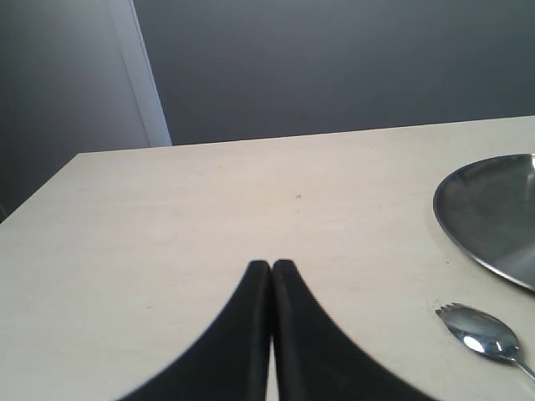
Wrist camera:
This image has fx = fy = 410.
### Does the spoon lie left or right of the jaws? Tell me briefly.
Pretty sure it's right.

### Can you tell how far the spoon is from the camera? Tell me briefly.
About 31.7 centimeters.

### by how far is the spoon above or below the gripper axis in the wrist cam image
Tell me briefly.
That's 14.8 centimeters down, gripper frame.

